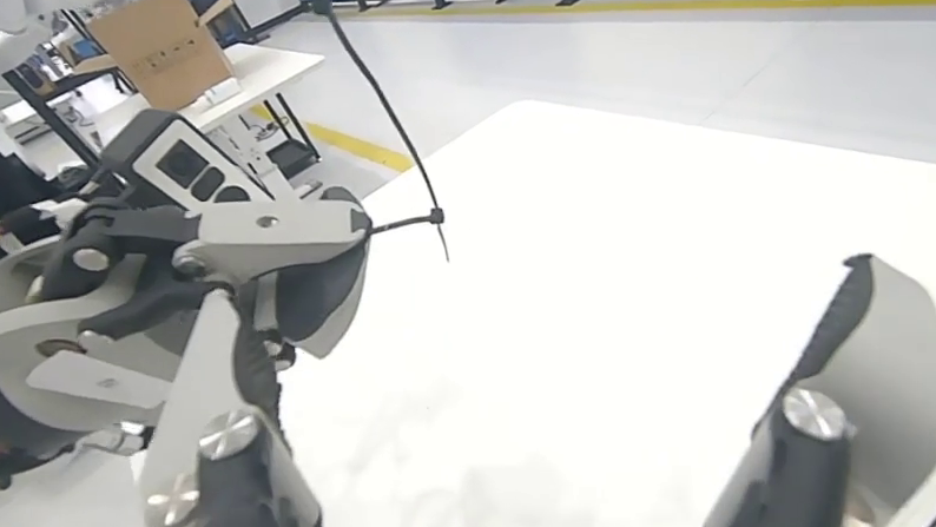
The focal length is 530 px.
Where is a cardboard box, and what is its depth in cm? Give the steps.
Location: (157, 38)
Opposite edges: (125, 74), (200, 23)
Apparent size = √((200 − 125)² + (74 − 23)²) = 91 px
Actual size ≈ 23.5 cm
Distance = focal length × actual size ÷ apparent size = 530 × 23.5 ÷ 91 = 136.9 cm
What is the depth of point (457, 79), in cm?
263.8
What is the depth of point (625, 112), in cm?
192.0
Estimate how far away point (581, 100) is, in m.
2.08
